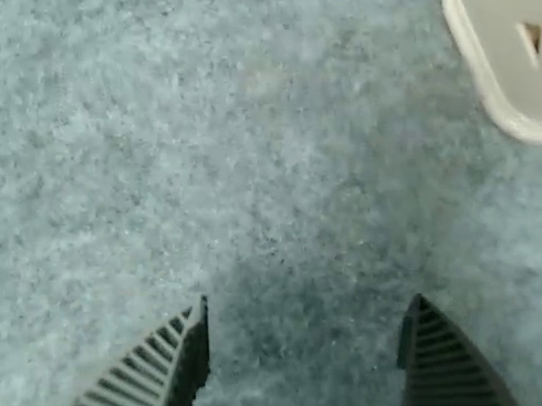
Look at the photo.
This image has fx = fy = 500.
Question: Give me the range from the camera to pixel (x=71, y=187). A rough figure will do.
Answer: Roughly 156 millimetres.

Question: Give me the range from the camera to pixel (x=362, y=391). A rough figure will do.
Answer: Roughly 148 millimetres.

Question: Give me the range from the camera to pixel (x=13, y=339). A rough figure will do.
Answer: Roughly 150 millimetres.

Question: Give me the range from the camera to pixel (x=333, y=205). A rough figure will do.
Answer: Roughly 156 millimetres.

